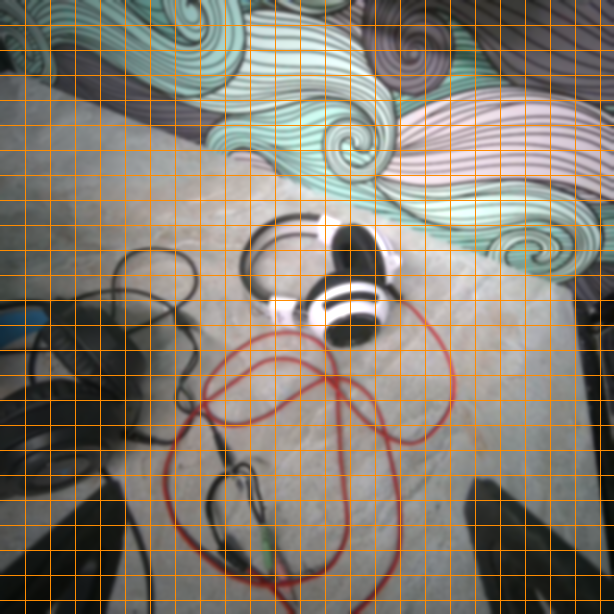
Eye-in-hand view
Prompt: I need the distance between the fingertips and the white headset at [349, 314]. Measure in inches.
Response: 11.6 inches

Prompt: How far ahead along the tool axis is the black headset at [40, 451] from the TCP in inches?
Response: 4.6 inches

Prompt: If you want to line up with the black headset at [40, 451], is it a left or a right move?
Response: Left

